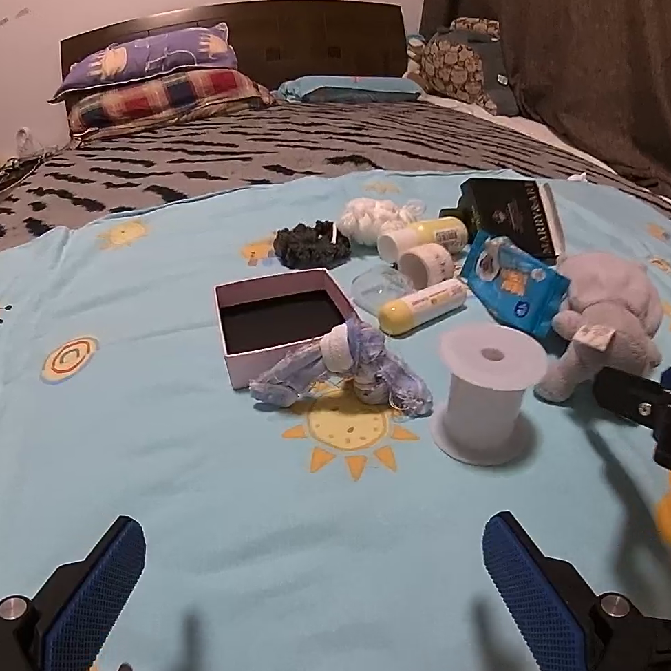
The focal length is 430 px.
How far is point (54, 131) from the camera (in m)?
1.250
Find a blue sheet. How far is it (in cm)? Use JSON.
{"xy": [314, 656], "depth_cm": 12.7}
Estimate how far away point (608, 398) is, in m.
0.154
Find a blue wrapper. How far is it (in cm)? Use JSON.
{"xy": [521, 290], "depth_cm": 23.6}
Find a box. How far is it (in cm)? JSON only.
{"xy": [272, 315], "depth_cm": 25.9}
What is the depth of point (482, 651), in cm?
12.4
